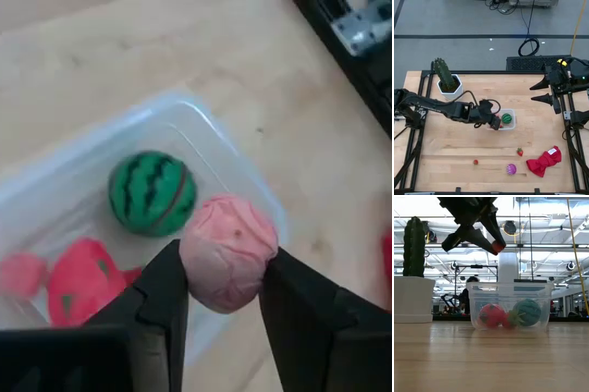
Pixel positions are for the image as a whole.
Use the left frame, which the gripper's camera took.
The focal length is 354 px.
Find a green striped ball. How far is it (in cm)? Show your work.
Location: (152, 193)
Opposite edges: (109, 190), (196, 196)
Span in pixels = sqrt((196 - 109)^2 + (196 - 190)^2) = 87 px
Real span: about 5.7 cm
Distance from the camera = focal length * real span / span in pixels = 354 * 5.7 / 87 = 23.2 cm
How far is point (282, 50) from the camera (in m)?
0.41
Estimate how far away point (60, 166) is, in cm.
17.9
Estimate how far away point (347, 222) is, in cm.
37.8
